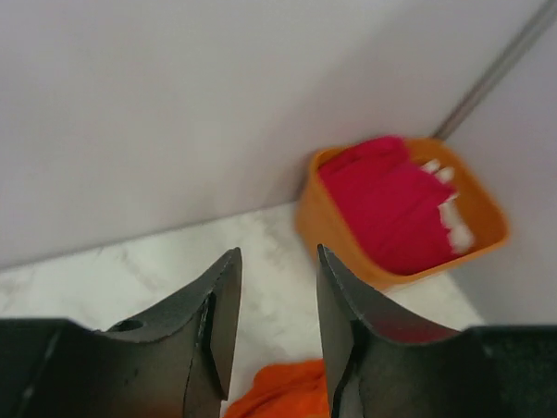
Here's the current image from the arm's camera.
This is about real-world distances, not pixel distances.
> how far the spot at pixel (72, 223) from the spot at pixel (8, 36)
about 288 mm
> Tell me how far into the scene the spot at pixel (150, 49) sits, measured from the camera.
about 364 mm
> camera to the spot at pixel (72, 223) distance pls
about 526 mm
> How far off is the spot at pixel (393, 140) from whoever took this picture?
about 708 mm
